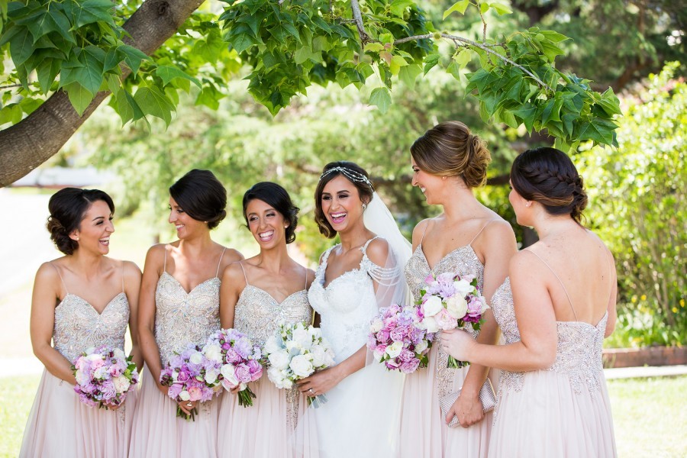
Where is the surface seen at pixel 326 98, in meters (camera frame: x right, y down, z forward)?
(-0.32, -2.46, 12.94)

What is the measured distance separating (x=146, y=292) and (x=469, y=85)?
2.66 m

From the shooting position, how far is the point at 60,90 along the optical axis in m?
4.27

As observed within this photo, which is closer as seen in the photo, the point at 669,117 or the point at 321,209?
the point at 321,209

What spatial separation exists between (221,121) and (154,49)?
8749 millimetres

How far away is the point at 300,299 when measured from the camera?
4844 millimetres

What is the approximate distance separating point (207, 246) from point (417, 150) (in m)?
1.80

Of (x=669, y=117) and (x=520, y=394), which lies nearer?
(x=520, y=394)

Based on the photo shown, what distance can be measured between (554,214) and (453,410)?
4.28 feet

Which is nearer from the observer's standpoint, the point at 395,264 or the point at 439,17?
the point at 395,264

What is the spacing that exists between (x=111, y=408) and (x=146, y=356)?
17.2 inches

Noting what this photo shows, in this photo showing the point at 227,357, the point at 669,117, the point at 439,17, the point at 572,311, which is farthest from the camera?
the point at 439,17

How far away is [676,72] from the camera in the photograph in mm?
13070

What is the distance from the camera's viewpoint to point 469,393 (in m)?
3.94

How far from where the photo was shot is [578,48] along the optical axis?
12.7m

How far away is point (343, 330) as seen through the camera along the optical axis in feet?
15.5

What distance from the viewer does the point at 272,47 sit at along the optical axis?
3.99 metres

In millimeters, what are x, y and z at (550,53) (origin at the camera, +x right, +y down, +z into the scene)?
(1242, -1050, 4129)

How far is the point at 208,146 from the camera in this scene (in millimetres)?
13359

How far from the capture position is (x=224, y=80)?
309 inches

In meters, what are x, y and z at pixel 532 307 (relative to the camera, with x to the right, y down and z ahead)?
(0.91, 0.38, 3.34)

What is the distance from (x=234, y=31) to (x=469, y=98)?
9.12m

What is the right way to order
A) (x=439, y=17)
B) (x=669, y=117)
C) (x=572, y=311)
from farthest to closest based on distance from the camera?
(x=439, y=17), (x=669, y=117), (x=572, y=311)
